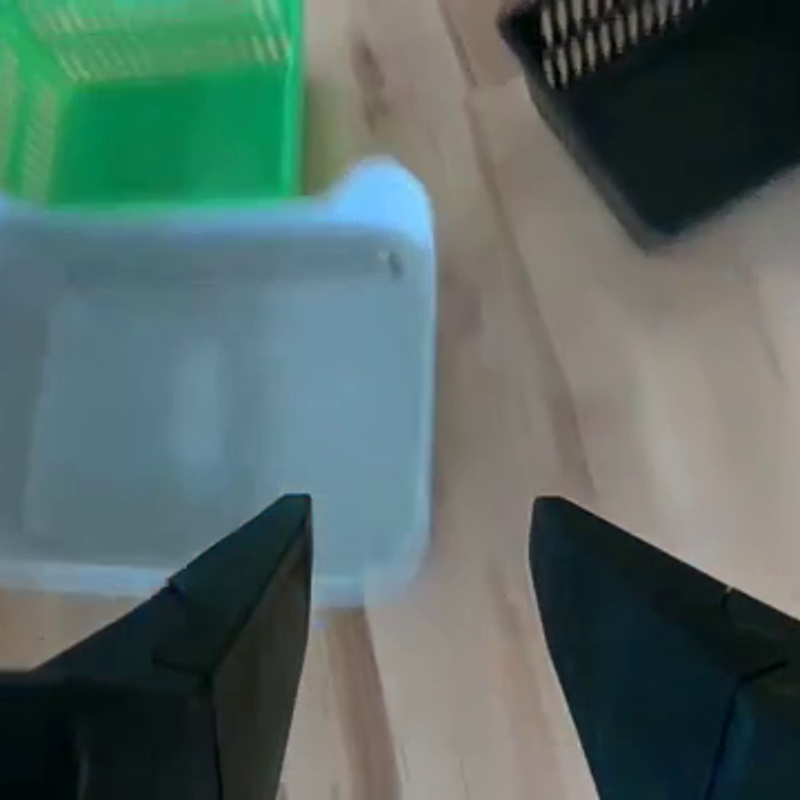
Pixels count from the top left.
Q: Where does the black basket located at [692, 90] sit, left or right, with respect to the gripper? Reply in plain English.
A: The side of the gripper that the black basket located at [692, 90] is on is the right.
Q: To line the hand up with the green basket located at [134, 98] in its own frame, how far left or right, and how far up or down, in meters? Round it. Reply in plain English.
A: The sideways and vertical offset from the gripper's axis to the green basket located at [134, 98] is 0.13 meters to the left and 0.08 meters up.
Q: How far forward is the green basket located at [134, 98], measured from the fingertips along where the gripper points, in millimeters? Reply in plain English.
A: The approach-axis offset between the TCP and the green basket located at [134, 98] is 285 millimeters.
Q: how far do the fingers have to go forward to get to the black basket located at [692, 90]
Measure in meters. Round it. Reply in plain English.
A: In the pointing direction, the distance still to close between the jaws and the black basket located at [692, 90] is 0.24 meters.
